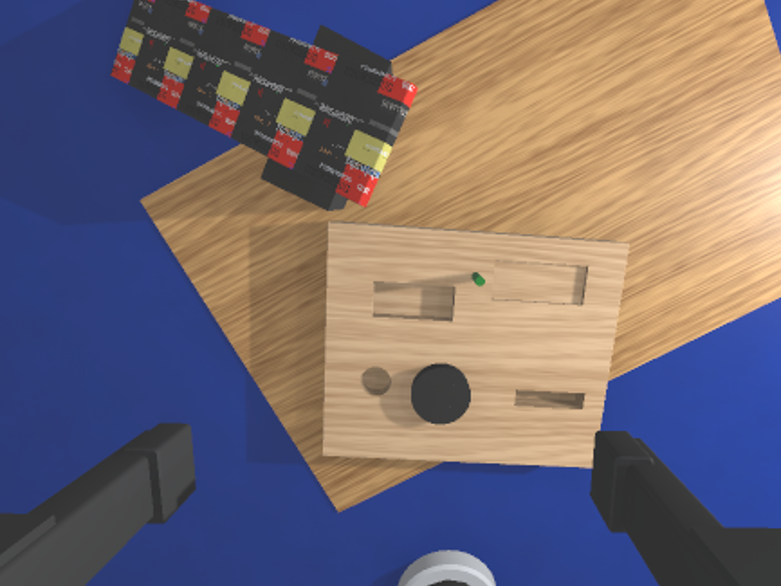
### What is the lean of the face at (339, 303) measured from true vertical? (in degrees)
90

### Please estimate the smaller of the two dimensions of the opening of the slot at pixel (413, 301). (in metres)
0.026

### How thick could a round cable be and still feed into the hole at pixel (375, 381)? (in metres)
0.023

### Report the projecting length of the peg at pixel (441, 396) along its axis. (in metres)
0.012

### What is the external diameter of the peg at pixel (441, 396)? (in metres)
0.044

